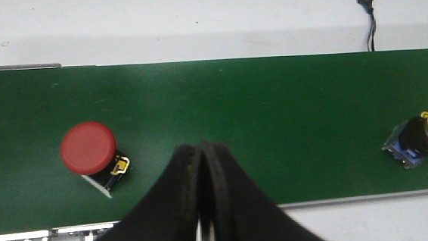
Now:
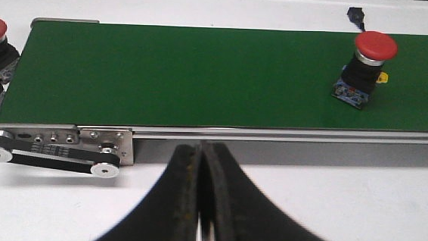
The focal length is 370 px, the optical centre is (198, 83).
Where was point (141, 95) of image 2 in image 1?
[123, 175]
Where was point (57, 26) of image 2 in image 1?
[7, 77]
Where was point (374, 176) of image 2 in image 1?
[376, 214]
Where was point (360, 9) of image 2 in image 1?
out of view
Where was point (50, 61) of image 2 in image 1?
[6, 134]
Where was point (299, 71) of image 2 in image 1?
[303, 117]
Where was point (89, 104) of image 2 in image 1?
[62, 197]
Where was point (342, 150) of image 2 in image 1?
hidden
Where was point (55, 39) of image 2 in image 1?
[7, 97]
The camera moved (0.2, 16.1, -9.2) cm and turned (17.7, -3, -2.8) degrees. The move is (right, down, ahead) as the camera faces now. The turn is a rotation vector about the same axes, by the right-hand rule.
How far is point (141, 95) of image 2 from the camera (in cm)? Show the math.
Match in image 1: (123, 175)
Lens distortion: small
With the camera's turn undone = (123, 175) rotated by (-17.7, 3, 2.8) degrees = (126, 305)
Disparity in y = 305 - 95 = 210 px
Pixels from centre = 305 - 83 = 222 px
Depth = (focal length * move down - pixels from centre * move ahead) / disparity = (370 * 16.1 - 222 * (-9.2)) / 210 = (5957 - (-2042.4)) / 210 = 7999.4 / 210 = 38.1 cm
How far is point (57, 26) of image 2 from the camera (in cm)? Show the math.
Match in image 1: (7, 77)
Lens distortion: small
With the camera's turn undone = (7, 77) rotated by (-17.7, 3, 2.8) degrees = (22, 184)
Disparity in y = 184 - 26 = 158 px
Pixels from centre = 184 - 83 = 101 px
Depth = (focal length * move down - pixels from centre * move ahead) / disparity = (370 * 16.1 - 101 * (-9.2)) / 158 = (5957 - (-929.2)) / 158 = 6886.2 / 158 = 43.6 cm
